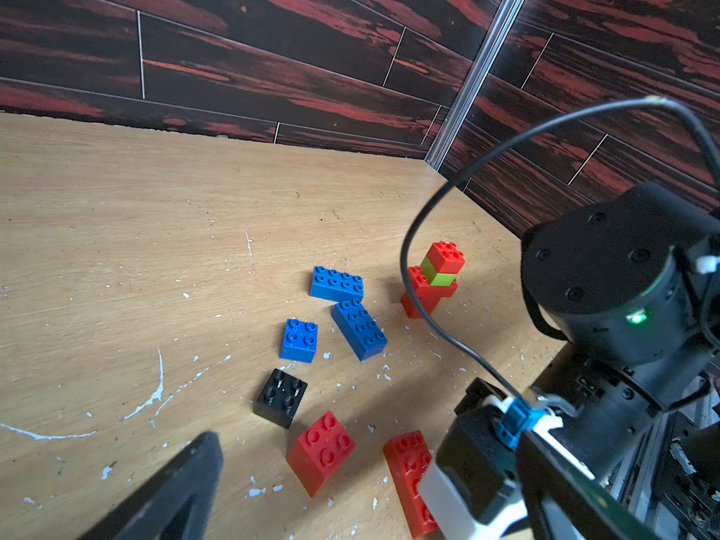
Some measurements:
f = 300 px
Is the spot at pixel x=5, y=54 more in the foreground than the table near x=106, y=233? True or false?

false

Taking depth into account, what's the distance between the spot at pixel x=642, y=217 and the table near x=106, y=233? Use inches.

roughly 17.0 inches

How far back from the lens is the spot at pixel x=210, y=100? Use inches.

roughly 20.4 inches

Which is more close to camera, the spot at pixel x=711, y=417 or the spot at pixel x=642, y=217?

the spot at pixel x=642, y=217

how far away is the spot at pixel x=5, y=54 from the spot at pixel x=467, y=433
Use inches.

roughly 24.4 inches

Who is nearer to the camera, the spot at pixel x=467, y=433 or the spot at pixel x=470, y=258?

the spot at pixel x=467, y=433

